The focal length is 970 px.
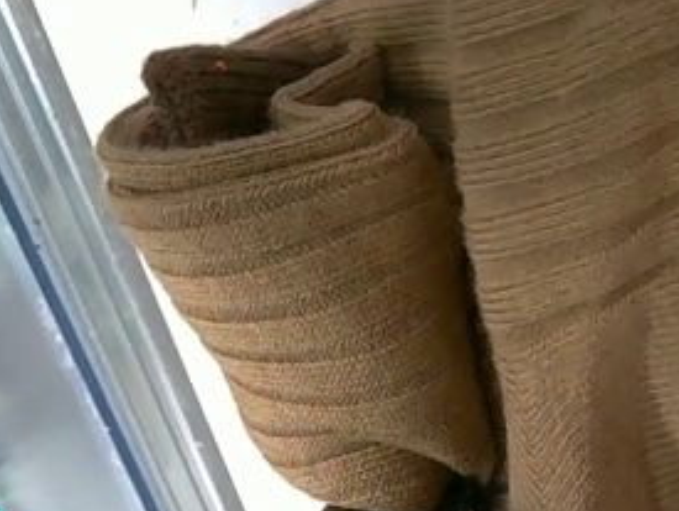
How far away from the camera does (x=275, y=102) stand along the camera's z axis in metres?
0.114

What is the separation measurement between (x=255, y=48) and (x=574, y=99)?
0.153 ft

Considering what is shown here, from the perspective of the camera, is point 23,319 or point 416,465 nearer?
point 416,465

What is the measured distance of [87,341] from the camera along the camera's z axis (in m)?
0.316

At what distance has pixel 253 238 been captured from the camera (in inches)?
4.20

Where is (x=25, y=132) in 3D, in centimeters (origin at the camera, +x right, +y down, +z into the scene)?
(-8.2, -3.2, 27.4)

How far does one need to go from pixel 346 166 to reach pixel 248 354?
0.089 feet

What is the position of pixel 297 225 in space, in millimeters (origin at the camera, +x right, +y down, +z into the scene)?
(-4, -3, 106)

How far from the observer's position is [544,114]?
3.53 inches

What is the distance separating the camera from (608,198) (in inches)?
3.51

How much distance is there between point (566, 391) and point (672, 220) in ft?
0.070

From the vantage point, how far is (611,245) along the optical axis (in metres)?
0.091

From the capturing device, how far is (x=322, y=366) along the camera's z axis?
0.369 ft

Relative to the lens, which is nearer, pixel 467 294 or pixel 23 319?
pixel 467 294

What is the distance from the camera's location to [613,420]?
0.098m

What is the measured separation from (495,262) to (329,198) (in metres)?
0.019

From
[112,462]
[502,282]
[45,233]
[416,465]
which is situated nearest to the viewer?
[502,282]

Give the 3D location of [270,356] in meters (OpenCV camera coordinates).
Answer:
(-0.008, 0.012, 0.115)

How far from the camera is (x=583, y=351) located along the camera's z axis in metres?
0.096

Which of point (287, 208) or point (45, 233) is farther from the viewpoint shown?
point (45, 233)

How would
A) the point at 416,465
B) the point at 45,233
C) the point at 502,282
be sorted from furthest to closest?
the point at 45,233, the point at 416,465, the point at 502,282

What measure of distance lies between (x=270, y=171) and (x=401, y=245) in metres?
0.016

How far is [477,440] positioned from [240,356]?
30 millimetres
